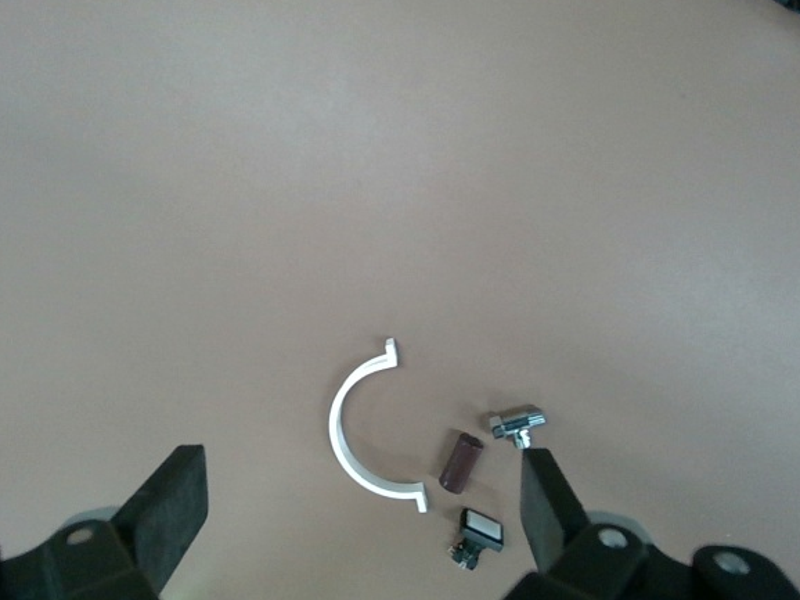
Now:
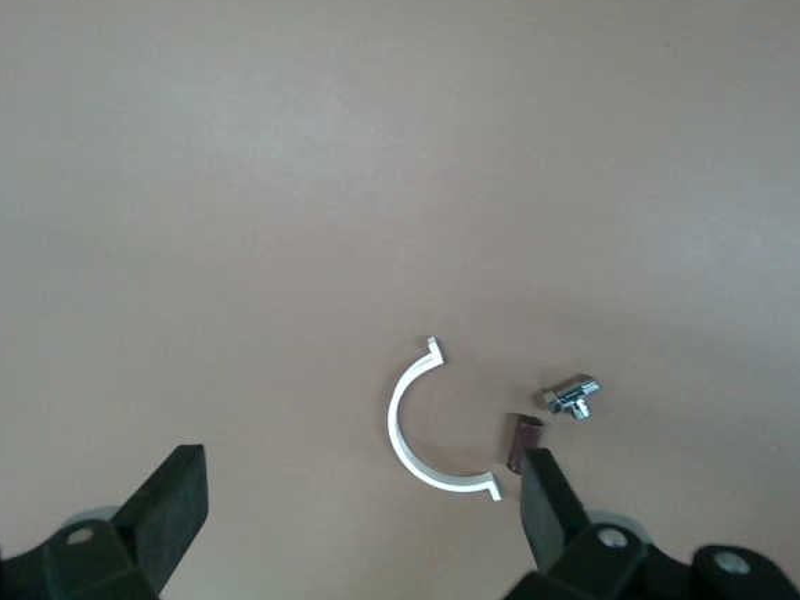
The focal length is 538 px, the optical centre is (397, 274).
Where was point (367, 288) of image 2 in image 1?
[336, 277]
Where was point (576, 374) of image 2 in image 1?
[526, 404]
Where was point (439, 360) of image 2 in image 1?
[393, 363]
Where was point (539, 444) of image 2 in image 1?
[475, 465]
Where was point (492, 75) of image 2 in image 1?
[503, 89]
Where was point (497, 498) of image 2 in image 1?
[423, 509]
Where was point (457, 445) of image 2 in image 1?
[394, 450]
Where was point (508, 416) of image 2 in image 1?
[451, 431]
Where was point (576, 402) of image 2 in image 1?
[519, 431]
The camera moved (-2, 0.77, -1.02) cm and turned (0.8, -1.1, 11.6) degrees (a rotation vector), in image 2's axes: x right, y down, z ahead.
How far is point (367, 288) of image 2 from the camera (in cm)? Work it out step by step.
In image 1: (336, 277)
Lens distortion: small
Corrected for the turn = (336, 277) rotated by (-0.8, 1.1, -11.6) degrees = (349, 296)
Disparity in x = 349 - 367 = -18 px
Pixels from centre = 349 - 397 = -48 px
Depth = (focal length * move right - pixels from centre * move ahead) / disparity = (538 * (-2) - (-48) * (-1.02)) / (-18) = (-1076 - 48.96) / (-18) = -1124.96 / (-18) = 62.5 cm
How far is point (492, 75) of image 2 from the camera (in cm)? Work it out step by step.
In image 1: (503, 89)
Lens distortion: small
Corrected for the turn = (503, 89) rotated by (-0.8, 1.1, -11.6) degrees = (475, 78)
Disparity in x = 475 - 492 = -17 px
Pixels from centre = 475 - 397 = 78 px
Depth = (focal length * move right - pixels from centre * move ahead) / disparity = (538 * (-2) - 78 * (-1.02)) / (-17) = (-1076 - (-79.56)) / (-17) = -996.44 / (-17) = 58.6 cm
